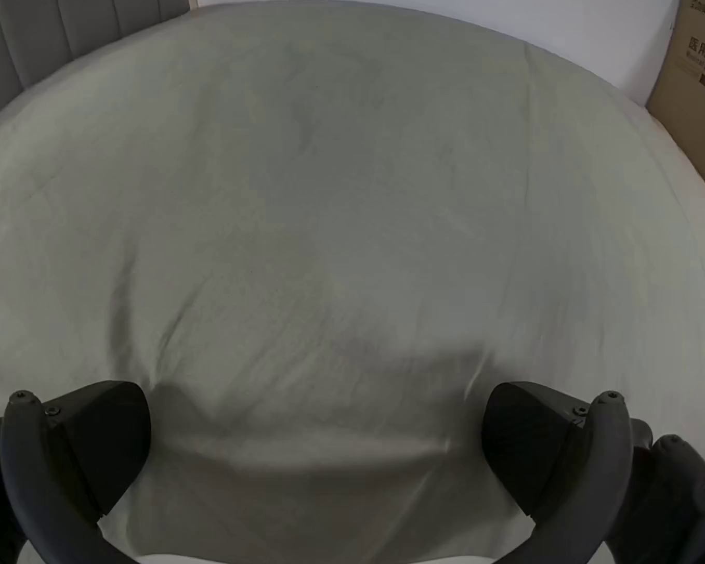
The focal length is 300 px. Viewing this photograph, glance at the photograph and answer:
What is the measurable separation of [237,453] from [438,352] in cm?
6.9

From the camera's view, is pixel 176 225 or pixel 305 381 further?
pixel 176 225

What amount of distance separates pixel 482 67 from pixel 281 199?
316mm

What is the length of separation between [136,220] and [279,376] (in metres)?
0.096

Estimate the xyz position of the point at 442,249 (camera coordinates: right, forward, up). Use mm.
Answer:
(37, 116, 13)

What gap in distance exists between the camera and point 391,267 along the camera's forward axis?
0.358 ft

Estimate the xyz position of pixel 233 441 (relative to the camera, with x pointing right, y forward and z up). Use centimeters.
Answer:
(-3.2, 7.3, -4.7)

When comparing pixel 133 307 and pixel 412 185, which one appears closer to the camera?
pixel 133 307

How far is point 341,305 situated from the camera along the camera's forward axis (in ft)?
0.327

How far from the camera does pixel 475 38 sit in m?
0.376

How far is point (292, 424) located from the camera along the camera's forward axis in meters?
0.079

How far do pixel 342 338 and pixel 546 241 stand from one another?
0.360 feet

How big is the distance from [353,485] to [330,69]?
273 mm

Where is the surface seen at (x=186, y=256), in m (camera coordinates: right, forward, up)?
(-0.064, 0.102, 0.009)

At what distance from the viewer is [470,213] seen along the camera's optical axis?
0.422 feet

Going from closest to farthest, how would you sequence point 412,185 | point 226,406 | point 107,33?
1. point 226,406
2. point 412,185
3. point 107,33

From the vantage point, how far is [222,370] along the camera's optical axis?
0.083 m

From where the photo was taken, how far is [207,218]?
0.112 m

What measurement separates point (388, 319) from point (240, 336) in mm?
48

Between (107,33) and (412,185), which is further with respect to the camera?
(107,33)

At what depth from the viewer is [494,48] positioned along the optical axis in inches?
13.90

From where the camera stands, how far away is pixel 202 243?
10.6 cm

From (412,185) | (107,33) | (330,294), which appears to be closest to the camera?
(330,294)
